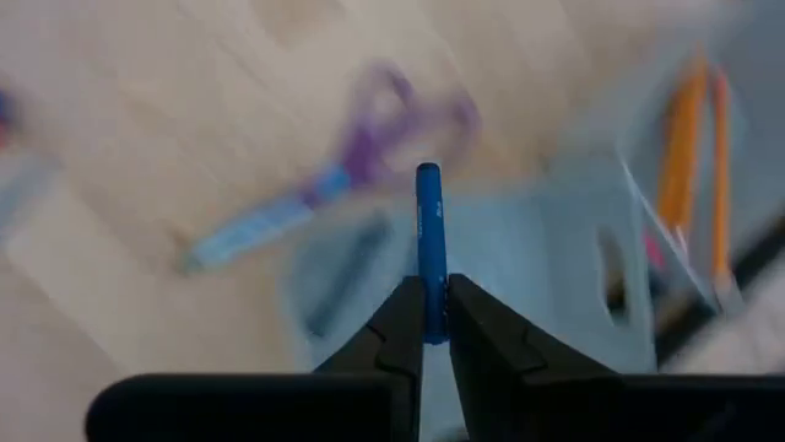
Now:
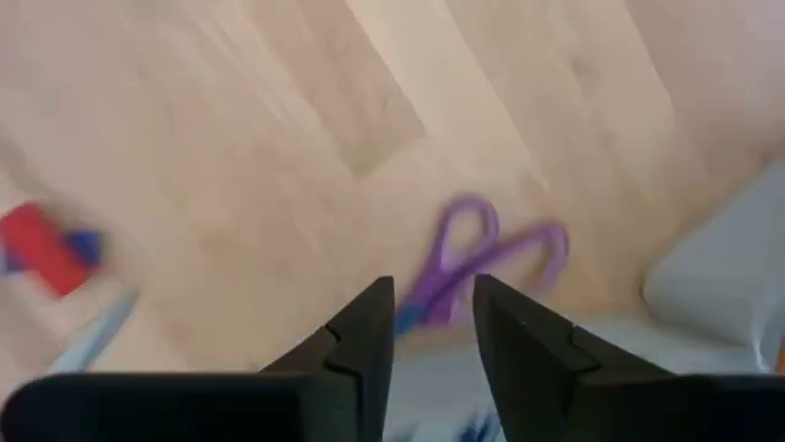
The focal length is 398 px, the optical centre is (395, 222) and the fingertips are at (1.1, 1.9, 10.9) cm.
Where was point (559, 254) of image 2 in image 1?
[472, 126]
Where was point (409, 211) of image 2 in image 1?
[327, 78]
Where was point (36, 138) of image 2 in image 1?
out of view
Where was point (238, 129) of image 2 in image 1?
out of view
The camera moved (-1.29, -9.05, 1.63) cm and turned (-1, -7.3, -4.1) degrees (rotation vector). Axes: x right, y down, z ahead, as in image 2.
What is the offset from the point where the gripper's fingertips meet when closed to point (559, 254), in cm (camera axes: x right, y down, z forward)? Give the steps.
Same point in image 1: (472, 126)
Lens distortion: small
Corrected for the turn = (472, 126) rotated by (1, 7.3, 4.1) degrees = (534, 123)
Parallax in y = 123 - 254 = -131 px
Pixels from centre = 123 - 222 = -99 px
Depth = (focal length · move down - pixels from centre · move ahead) / parallax = (398 · (-9.05) - (-99) · 1.63) / (-131) = (-3601.9 - (-161.37)) / (-131) = -3440.53 / (-131) = 26.3 cm
Right of the camera ≈ 11.0 cm
Down from the camera ≈ 2.1 cm
Offset = (right, down, depth) - fingertips = (11.0, 2.1, 26.3) - (1.1, 1.9, 10.9) = (9.9, 0.2, 15.4) cm
Would the fingertips close on that exact spot? no
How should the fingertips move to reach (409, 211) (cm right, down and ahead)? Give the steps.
Same point in image 1: (327, 78)
Lens distortion: small
Corrected for the turn = (327, 78) rotated by (1, 7.3, 4.1) degrees = (389, 69)
Parallax in y = 69 - 211 = -142 px
Pixels from centre = 69 - 222 = -153 px
Depth = (focal length · move down - pixels from centre · move ahead) / parallax = (398 · (-9.05) - (-153) · 1.63) / (-142) = (-3601.9 - (-249.39)) / (-142) = -3352.51 / (-142) = 23.6 cm
Right of the camera = (x - centre x) · depth / focal length = (409 - 395) · 23.6 / 398 = 0.8 cm
Down from the camera = (y - centre y) · depth / focal length = (211 - 222) · 23.6 / 398 = -0.7 cm
Offset = (right, down, depth) - fingertips = (0.8, -0.7, 23.6) - (1.1, 1.9, 10.9) = (-0.3, -2.6, 12.7) cm
Would the fingertips close on that exact spot? no
